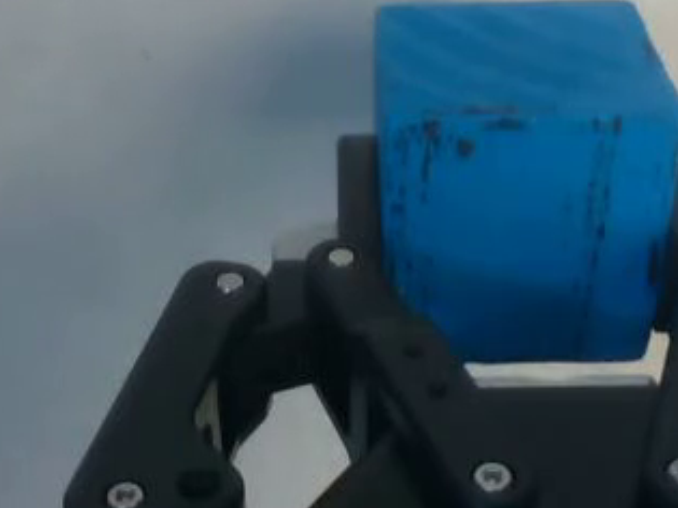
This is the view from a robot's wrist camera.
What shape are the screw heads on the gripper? The screw heads are round.
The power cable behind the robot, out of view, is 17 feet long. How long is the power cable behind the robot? 17 feet.
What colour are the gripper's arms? The gripper's arms are black.
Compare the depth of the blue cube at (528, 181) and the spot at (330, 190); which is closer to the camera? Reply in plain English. It's the blue cube at (528, 181).
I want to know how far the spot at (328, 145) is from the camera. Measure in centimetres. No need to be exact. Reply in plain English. 32 centimetres.
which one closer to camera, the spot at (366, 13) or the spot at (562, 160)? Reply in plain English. Pretty sure it's the spot at (562, 160).
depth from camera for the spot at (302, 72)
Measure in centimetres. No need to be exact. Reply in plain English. Close to 31 centimetres.
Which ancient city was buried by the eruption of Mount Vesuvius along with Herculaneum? Pompeii was buried along with Herculaneum in 79 AD.
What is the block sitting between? The block is between the dark jaws of the gripper.
